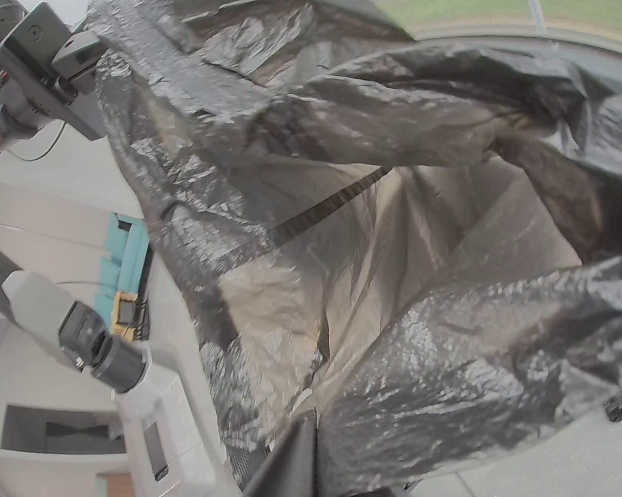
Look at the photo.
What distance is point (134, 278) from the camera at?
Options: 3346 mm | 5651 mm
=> 3346 mm
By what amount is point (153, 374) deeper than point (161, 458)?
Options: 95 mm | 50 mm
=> 95 mm
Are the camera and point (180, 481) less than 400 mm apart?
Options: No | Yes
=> Yes
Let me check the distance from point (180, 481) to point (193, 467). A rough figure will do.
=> 24 mm
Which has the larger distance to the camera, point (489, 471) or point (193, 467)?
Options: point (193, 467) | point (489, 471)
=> point (489, 471)
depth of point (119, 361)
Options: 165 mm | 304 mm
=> 304 mm
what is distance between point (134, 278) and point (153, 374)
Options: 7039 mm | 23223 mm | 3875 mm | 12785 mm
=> 3875 mm
